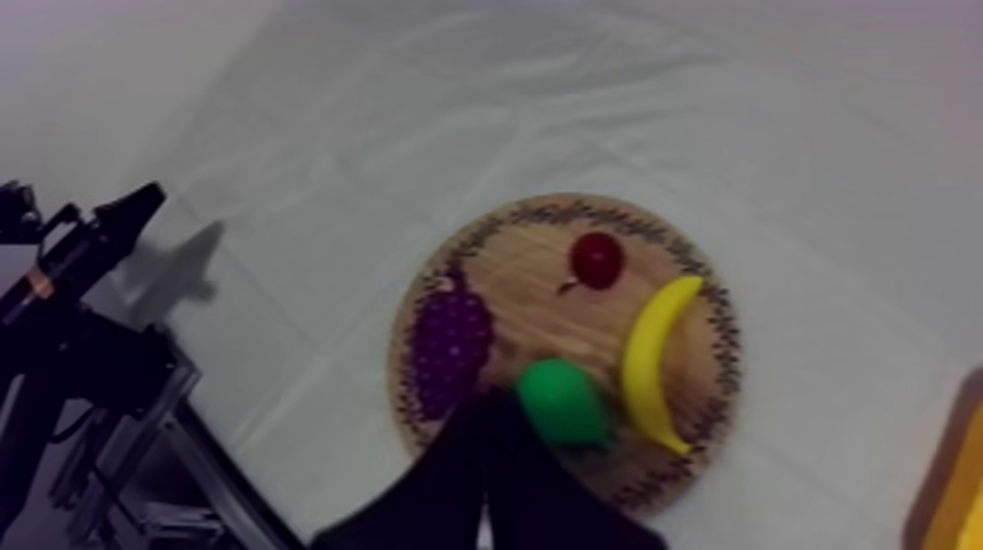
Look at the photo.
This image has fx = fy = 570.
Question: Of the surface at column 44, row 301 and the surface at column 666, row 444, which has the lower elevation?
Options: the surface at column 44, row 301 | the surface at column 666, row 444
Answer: the surface at column 666, row 444

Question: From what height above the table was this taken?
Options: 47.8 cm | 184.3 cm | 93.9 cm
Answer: 47.8 cm

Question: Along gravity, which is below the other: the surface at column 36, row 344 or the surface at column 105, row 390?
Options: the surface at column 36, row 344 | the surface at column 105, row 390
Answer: the surface at column 105, row 390

